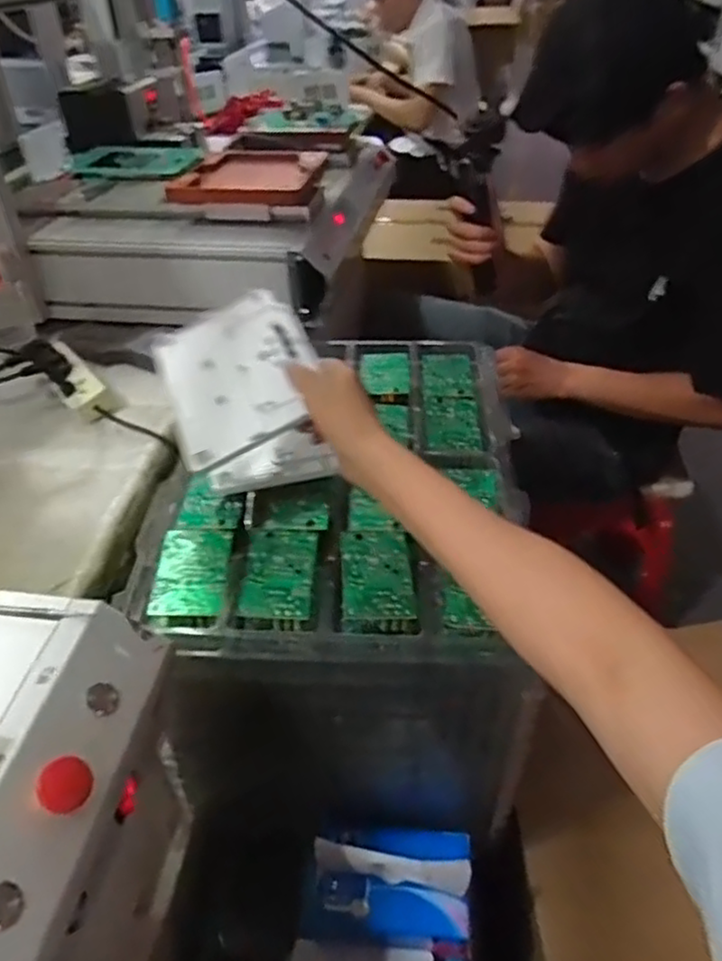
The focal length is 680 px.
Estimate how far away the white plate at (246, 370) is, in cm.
62.9
